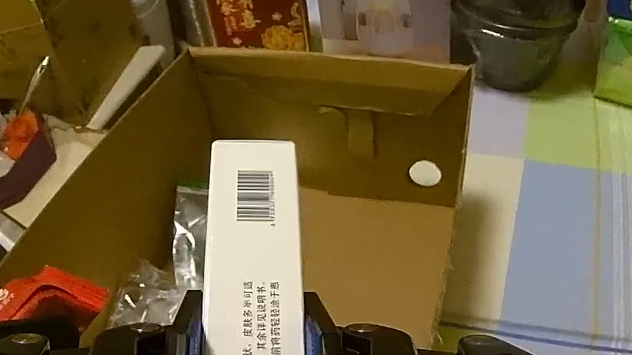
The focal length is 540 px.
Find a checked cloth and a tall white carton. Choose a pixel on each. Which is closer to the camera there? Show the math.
Checked cloth: pixel (610, 224), depth ≈ 35.3 cm
Tall white carton: pixel (252, 253), depth ≈ 12.9 cm
Comparison: 12.9 < 35.3
Answer: tall white carton
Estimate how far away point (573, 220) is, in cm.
36.5
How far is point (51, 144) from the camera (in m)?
1.046
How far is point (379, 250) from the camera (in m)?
0.386
